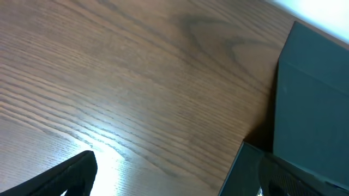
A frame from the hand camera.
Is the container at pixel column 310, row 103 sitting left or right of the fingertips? right
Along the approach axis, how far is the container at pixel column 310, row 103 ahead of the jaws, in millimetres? ~203 mm
